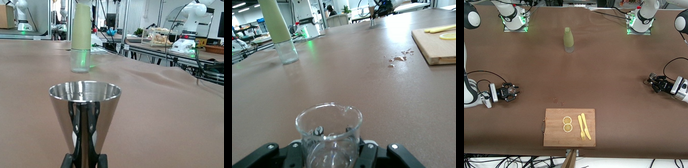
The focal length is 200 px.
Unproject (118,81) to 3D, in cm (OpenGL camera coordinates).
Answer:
(2.2, 0.6, -65.6)

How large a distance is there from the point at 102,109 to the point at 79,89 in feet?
0.128

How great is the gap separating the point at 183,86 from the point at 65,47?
38.02 inches

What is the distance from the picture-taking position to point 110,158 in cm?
27.4

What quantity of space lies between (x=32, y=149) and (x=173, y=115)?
29.5 centimetres

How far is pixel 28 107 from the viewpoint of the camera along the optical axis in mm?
400

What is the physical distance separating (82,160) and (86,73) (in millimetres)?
614

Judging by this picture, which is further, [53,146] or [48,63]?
[48,63]

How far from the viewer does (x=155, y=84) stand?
66.9cm

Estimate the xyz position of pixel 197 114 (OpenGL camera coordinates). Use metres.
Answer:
(0.190, -0.068, -0.457)

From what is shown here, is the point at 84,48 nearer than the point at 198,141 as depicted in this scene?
No

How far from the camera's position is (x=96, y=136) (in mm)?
117

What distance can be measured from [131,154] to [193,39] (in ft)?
5.175

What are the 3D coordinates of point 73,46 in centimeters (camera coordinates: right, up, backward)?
(-14.2, 13.4, -71.9)

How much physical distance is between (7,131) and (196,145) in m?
0.306

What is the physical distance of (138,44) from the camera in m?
2.182

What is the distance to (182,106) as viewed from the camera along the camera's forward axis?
1.636 ft

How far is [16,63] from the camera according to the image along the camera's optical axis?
786 mm

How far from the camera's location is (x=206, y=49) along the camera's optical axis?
6.703ft

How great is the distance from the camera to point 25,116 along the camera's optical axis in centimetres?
36.1

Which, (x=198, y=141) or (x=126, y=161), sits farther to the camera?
(x=198, y=141)

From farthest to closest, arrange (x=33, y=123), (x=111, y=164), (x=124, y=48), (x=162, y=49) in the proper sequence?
(x=124, y=48)
(x=162, y=49)
(x=33, y=123)
(x=111, y=164)

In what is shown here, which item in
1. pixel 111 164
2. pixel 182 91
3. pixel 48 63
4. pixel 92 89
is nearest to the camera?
pixel 92 89
